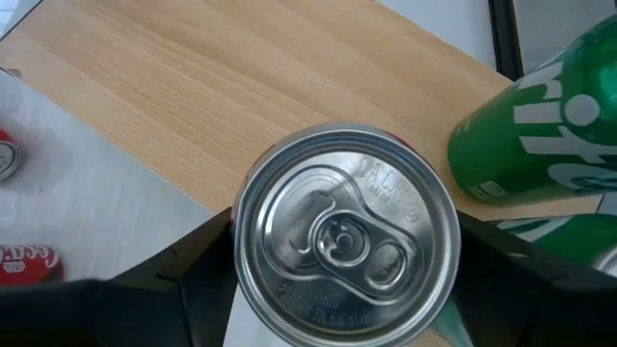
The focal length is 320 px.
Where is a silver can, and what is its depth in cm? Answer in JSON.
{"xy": [348, 232], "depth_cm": 7.7}
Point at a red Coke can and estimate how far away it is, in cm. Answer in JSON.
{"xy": [31, 264], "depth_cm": 27.8}
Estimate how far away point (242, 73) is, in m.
0.220
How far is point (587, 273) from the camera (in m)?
0.068
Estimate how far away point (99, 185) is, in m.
0.342
